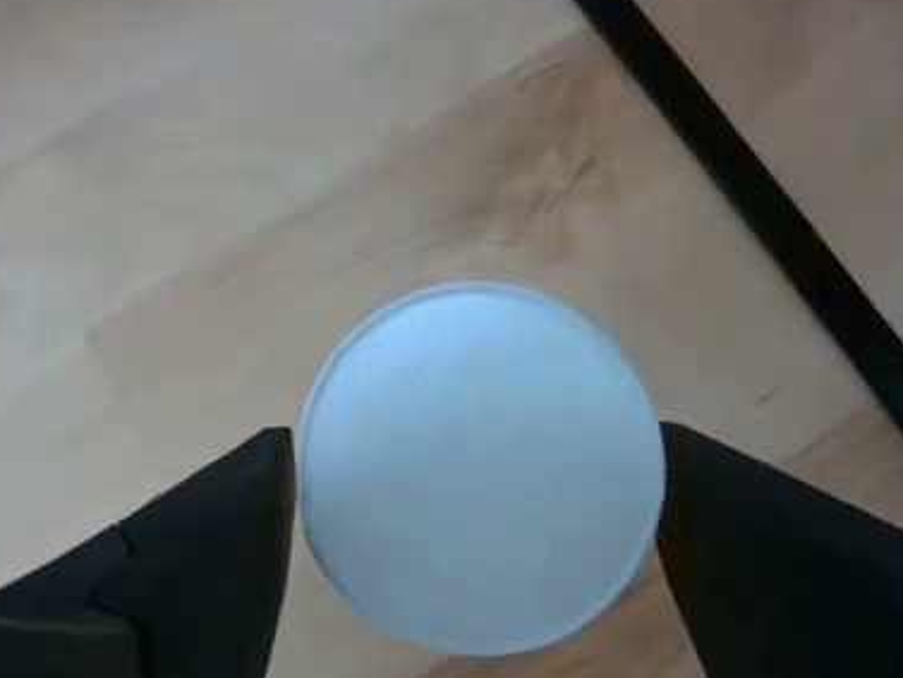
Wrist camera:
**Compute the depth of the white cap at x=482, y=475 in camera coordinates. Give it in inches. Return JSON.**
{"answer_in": 3.7}

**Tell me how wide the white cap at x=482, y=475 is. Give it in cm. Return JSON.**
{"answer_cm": 4.3}

